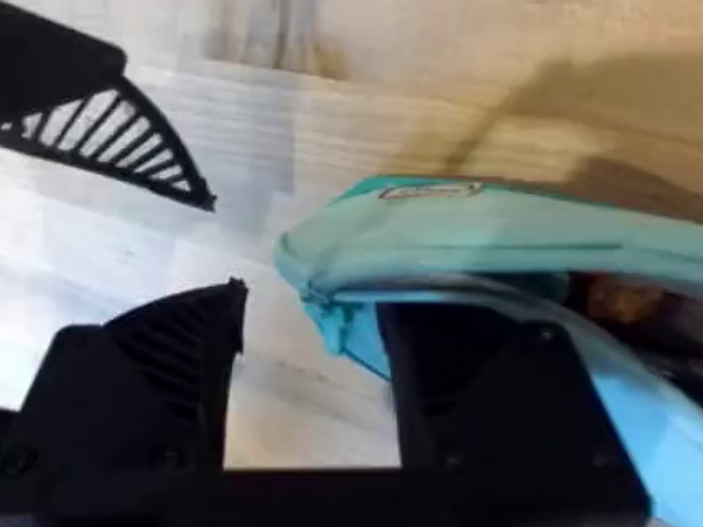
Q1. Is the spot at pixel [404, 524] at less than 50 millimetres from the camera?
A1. No.

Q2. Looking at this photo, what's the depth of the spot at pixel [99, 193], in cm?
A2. It's about 32.7 centimetres away.

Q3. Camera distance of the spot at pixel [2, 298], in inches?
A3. I'd say 14.5 inches.

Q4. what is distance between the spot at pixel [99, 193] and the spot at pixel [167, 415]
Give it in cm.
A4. About 23.6 centimetres, straight-line.

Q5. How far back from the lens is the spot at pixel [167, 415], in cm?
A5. 12.7 centimetres, roughly.

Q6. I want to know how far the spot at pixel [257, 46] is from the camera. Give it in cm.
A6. Close to 27.8 centimetres.

